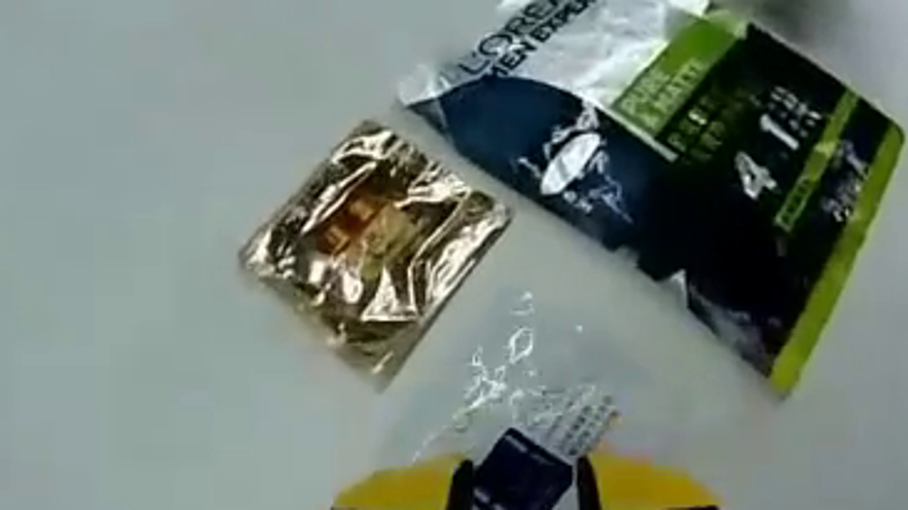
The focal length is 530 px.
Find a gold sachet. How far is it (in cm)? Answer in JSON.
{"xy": [384, 230], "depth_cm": 15.4}
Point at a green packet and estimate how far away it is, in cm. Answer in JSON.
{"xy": [660, 123], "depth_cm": 16.5}
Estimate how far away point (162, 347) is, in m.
0.138
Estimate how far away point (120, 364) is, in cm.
13.4
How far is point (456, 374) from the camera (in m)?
0.136
